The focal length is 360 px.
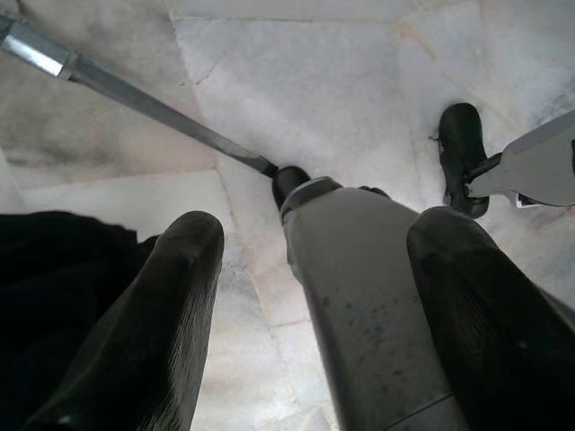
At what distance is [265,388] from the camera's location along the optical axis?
25.76 inches

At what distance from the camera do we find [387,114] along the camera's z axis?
1.891ft

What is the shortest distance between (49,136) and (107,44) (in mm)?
166

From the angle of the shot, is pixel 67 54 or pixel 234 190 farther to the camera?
pixel 234 190

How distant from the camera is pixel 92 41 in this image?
51.6cm

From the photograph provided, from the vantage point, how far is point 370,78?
56.3cm

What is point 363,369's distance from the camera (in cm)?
9.1

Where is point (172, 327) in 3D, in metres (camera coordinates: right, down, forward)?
(-0.020, 0.019, 0.061)

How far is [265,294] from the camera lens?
0.619 meters

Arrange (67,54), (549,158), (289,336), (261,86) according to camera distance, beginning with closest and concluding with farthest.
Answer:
(67,54), (549,158), (261,86), (289,336)

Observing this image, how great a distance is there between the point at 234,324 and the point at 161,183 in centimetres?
26.8

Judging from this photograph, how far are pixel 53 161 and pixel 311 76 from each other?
1.382 ft

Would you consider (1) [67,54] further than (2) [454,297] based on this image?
Yes

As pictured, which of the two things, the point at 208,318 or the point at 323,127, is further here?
the point at 323,127

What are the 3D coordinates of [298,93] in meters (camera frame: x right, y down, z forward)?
(0.016, -0.191, 0.559)

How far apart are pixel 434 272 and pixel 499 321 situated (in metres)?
0.021

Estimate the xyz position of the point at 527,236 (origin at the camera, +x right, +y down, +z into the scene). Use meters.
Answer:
(0.426, 0.035, 0.635)

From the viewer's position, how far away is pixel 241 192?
58.1 centimetres

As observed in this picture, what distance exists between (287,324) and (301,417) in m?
0.195

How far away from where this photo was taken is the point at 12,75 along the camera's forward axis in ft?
1.679

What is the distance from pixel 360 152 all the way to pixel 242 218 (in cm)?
22.1

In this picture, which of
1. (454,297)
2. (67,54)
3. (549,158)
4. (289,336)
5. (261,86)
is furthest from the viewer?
(289,336)

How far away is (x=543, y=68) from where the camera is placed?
57.8 centimetres
